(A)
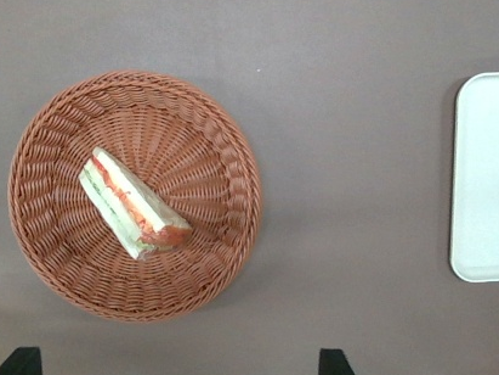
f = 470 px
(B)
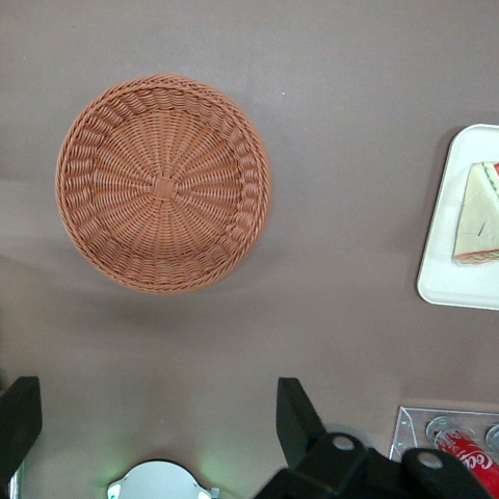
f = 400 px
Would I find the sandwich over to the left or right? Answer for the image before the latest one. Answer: left
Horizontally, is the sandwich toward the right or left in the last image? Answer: right
